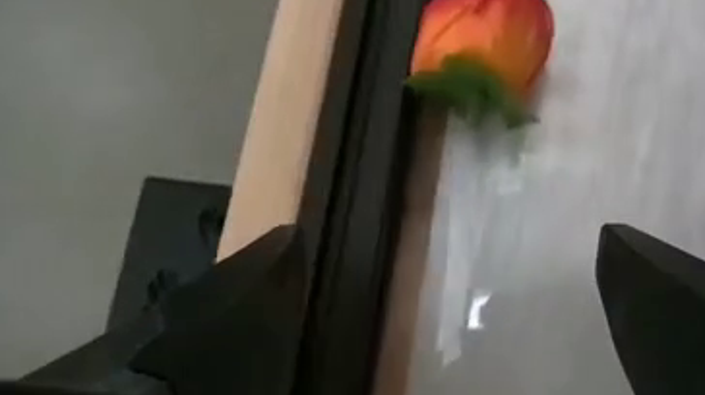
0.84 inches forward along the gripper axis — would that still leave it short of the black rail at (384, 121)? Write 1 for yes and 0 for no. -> 1
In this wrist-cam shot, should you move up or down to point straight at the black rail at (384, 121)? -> The answer is up.
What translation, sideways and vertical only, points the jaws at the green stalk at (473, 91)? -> Approximately 0.3 inches to the right and 0.7 inches up.
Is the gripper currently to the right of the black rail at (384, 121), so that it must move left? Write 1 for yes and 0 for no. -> 1
